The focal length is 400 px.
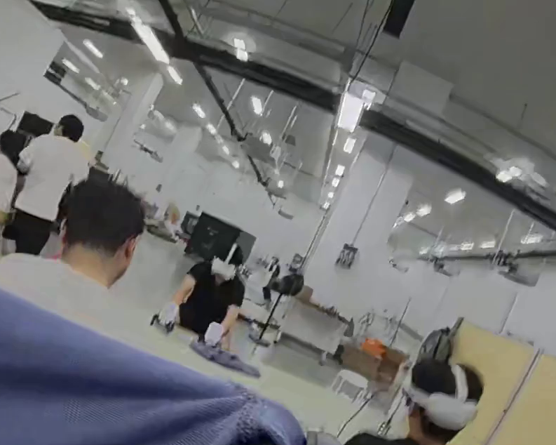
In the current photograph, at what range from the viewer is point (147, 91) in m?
7.79

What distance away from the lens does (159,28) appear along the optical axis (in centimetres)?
575.6

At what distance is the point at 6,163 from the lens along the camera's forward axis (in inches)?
103.89

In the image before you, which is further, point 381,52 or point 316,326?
point 381,52

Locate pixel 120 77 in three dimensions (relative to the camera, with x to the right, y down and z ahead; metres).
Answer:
(-3.337, -3.115, 7.780)

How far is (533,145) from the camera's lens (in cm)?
653.4

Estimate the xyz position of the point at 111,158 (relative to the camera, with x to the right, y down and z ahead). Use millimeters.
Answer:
(-3410, -1358, 7694)

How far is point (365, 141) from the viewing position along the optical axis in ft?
21.09

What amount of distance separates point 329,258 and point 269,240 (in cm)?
174.1

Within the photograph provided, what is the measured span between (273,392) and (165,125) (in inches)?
282.18

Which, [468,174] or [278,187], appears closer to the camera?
[468,174]

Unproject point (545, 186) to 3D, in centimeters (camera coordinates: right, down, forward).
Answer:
(462.2, -73.8, 588.7)

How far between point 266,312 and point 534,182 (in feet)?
16.66

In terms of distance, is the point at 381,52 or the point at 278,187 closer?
the point at 381,52

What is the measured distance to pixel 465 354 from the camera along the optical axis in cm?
239.5

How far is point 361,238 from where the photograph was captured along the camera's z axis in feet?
20.46

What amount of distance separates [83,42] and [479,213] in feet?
29.28

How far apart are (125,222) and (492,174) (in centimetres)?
606.1

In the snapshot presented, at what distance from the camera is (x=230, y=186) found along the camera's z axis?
7.94m

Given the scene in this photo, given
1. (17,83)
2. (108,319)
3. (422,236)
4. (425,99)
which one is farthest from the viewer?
(422,236)

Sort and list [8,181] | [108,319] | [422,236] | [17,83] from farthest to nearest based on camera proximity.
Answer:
[422,236]
[17,83]
[8,181]
[108,319]

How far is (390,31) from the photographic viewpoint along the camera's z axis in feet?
19.33

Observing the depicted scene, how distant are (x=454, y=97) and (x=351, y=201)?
9.510ft
